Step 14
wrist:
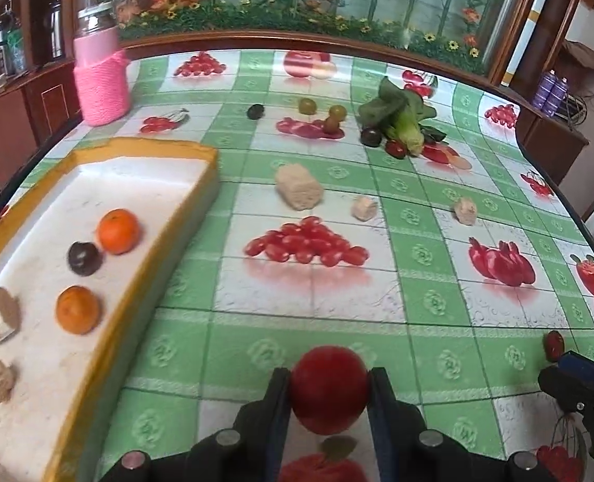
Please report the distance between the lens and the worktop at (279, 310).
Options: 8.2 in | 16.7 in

8.2 in

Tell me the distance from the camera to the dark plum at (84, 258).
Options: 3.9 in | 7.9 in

7.9 in

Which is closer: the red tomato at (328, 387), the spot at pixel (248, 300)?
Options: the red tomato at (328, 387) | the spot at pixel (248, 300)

the red tomato at (328, 387)

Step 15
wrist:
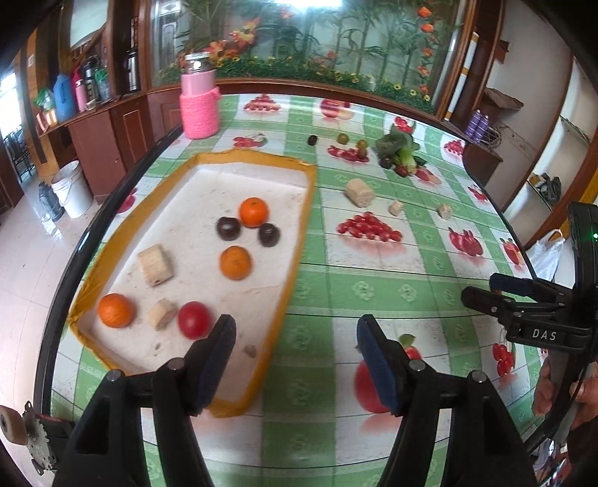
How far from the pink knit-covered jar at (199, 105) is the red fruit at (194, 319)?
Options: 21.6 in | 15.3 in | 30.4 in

15.3 in

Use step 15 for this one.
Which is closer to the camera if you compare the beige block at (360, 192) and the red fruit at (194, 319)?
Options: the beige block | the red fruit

the red fruit

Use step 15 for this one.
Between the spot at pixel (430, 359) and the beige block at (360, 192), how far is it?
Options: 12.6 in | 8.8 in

8.8 in

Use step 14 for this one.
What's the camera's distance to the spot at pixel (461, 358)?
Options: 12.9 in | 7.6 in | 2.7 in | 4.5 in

7.6 in

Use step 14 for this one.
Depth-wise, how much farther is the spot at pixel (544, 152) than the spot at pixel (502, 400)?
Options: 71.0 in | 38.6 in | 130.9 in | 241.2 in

38.6 in

